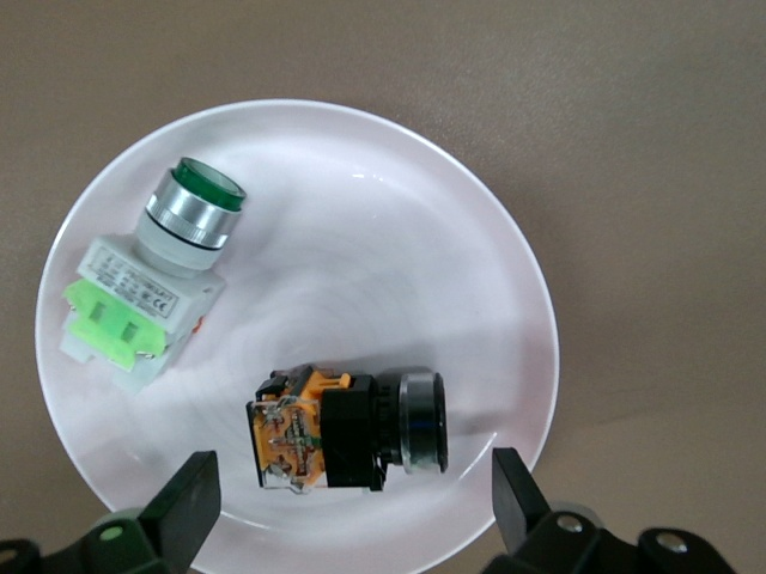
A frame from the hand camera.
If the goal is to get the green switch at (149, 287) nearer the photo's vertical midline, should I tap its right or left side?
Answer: left
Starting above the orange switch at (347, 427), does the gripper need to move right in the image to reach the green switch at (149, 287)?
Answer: no
